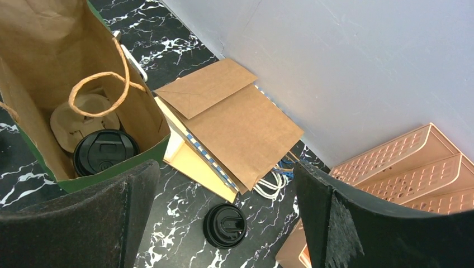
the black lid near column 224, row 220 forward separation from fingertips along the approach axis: 3.9 in
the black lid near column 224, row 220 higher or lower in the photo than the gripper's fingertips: Lower
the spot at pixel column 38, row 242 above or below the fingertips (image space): Below
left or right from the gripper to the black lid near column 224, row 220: Left
